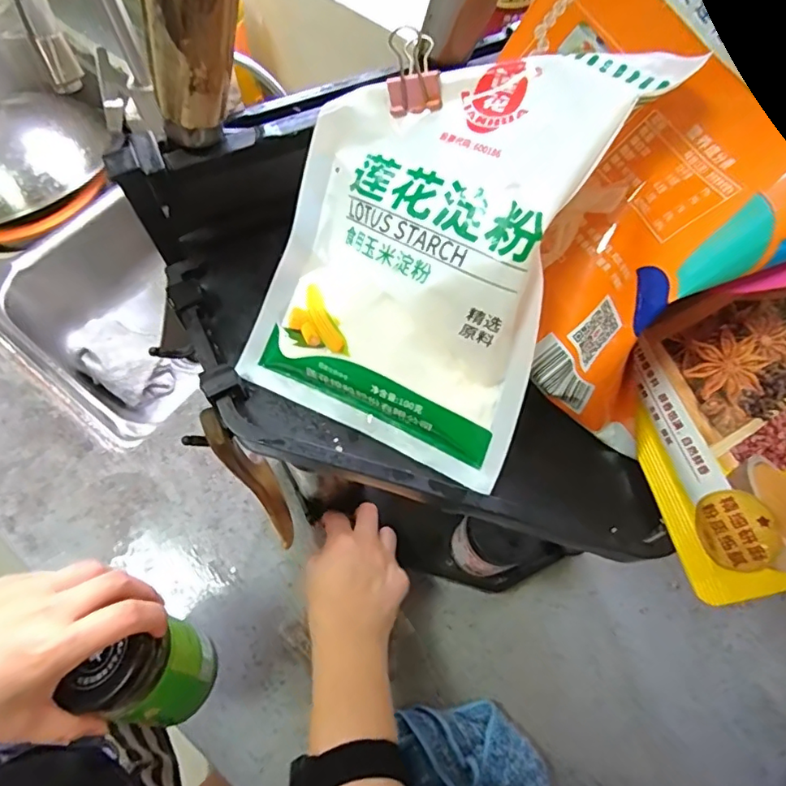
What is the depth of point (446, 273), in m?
0.193
